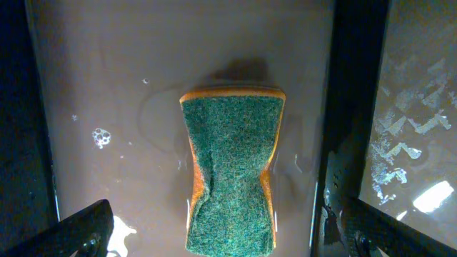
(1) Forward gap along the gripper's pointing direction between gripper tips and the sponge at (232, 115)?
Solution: roughly 0.031 m
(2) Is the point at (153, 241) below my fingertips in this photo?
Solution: yes
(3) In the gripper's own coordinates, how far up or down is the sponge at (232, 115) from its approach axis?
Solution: up by 0.030 m
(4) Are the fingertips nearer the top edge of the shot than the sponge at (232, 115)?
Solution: no
